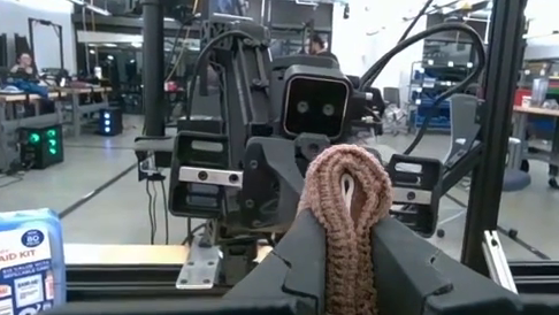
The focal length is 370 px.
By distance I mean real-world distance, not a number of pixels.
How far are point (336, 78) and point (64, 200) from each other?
366.9cm

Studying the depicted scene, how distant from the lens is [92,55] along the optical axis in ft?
18.030

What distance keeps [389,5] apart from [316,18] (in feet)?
3.347

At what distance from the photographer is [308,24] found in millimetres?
5089

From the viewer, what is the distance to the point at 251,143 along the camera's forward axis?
23.4cm

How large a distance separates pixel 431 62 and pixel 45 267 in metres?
5.412

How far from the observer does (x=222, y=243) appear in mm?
544

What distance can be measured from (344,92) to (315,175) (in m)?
0.180

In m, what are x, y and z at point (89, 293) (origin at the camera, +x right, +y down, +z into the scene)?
(-0.254, 0.182, 0.517)

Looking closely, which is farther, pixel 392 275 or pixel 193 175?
pixel 193 175

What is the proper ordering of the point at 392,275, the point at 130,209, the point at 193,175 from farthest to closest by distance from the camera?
1. the point at 130,209
2. the point at 193,175
3. the point at 392,275

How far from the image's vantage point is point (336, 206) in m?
0.093

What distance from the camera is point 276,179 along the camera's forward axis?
232 mm

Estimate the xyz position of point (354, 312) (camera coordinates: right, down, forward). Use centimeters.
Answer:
(1.8, 3.7, 8.8)

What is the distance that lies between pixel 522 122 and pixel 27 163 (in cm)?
538.1

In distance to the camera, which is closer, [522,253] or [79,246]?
[79,246]

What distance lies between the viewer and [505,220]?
3.166 m

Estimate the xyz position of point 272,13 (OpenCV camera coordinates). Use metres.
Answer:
(-0.099, -2.040, 5.250)

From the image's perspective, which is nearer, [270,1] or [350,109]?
[350,109]

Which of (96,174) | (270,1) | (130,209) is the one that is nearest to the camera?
(130,209)

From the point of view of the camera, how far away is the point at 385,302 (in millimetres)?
79

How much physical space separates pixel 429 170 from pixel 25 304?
18.73 inches

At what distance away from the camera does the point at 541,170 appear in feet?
15.529
